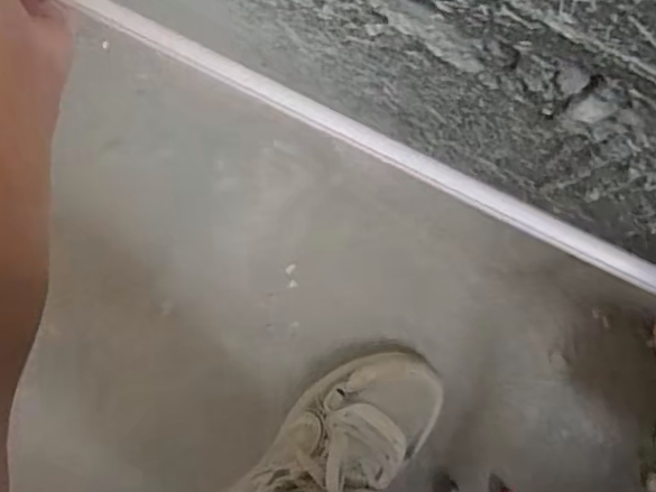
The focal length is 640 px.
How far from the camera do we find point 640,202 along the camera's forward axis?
474 millimetres

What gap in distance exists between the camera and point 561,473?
65.0cm

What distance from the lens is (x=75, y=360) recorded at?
629 millimetres

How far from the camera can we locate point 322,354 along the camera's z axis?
2.173 feet

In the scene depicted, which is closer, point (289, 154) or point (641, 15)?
point (641, 15)

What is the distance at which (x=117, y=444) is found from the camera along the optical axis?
24.50 inches

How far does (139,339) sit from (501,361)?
37.3cm

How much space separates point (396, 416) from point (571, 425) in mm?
198

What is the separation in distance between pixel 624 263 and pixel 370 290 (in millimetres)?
264

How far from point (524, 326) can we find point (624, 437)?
149 millimetres

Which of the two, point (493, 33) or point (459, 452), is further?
point (459, 452)

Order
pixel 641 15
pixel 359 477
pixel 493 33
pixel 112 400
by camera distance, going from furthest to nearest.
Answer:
pixel 112 400
pixel 359 477
pixel 493 33
pixel 641 15

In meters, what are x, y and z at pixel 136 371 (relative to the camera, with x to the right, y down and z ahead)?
(-0.194, 0.127, 0.639)

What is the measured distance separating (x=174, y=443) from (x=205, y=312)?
0.440 feet

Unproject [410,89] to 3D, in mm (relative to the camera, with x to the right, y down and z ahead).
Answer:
(62, -117, 484)

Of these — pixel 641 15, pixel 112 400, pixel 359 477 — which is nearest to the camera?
pixel 641 15

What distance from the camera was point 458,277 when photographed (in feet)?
2.177

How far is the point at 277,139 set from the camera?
2.201 ft

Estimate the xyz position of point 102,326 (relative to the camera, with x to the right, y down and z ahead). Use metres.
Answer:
(-0.227, 0.082, 0.640)

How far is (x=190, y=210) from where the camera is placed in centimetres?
66.6

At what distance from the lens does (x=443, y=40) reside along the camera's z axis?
1.263ft

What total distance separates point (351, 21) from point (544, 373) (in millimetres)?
417
